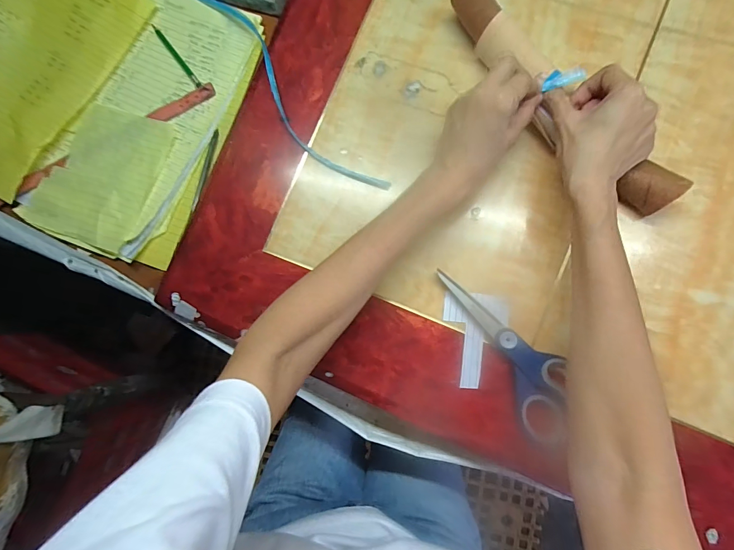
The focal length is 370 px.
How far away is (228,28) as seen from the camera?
50.3cm

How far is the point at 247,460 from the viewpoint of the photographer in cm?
21.7

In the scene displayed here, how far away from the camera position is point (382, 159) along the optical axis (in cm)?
40.4

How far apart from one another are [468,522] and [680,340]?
1.085 feet

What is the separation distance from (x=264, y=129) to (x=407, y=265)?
0.750 ft

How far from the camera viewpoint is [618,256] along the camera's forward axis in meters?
0.298

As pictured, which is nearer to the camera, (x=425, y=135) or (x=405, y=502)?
(x=425, y=135)

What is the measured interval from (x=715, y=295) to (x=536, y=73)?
0.883ft

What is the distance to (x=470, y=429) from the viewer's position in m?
0.356

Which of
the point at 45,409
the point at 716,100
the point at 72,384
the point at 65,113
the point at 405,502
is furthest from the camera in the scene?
the point at 72,384

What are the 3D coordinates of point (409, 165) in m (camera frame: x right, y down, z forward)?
(0.046, -0.117, 0.398)

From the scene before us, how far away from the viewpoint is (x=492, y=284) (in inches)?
14.47

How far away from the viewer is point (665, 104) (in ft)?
1.214

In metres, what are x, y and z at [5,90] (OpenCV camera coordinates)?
(-0.502, -0.256, 0.518)

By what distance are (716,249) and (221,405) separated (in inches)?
17.70

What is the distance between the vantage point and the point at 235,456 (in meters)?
0.209

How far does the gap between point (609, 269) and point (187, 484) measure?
0.326 m

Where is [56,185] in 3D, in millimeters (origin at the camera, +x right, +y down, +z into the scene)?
(-413, -118, 492)

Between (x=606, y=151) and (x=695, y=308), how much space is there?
174mm

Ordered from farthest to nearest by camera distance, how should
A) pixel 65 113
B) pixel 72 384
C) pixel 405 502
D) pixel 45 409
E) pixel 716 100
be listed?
1. pixel 72 384
2. pixel 45 409
3. pixel 65 113
4. pixel 405 502
5. pixel 716 100

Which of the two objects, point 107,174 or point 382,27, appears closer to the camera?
point 382,27

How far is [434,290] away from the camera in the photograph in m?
0.376
